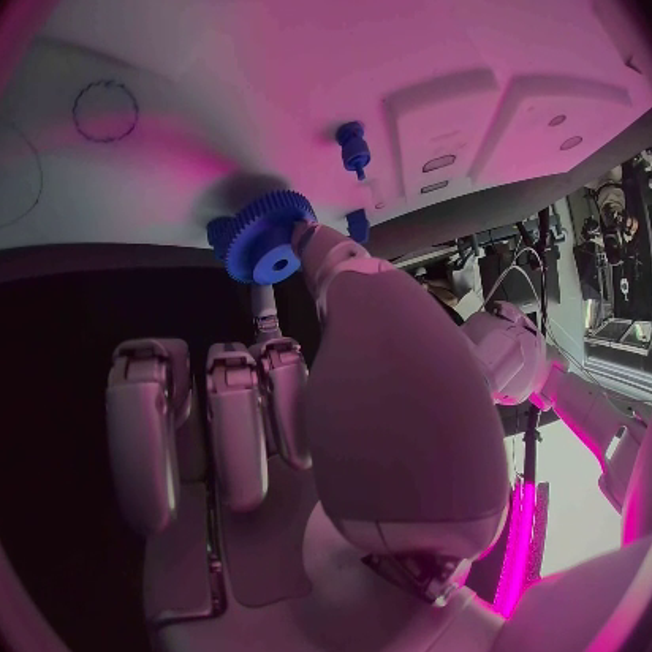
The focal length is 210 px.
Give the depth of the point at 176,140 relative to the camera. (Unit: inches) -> 2.5 in
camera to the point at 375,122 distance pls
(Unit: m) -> 0.088 m
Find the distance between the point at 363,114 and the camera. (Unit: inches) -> 3.2 in
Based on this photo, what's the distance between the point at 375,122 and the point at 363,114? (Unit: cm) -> 1.0 cm
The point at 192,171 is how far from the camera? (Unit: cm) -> 8.4 cm
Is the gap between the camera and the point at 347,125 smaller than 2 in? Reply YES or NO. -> NO
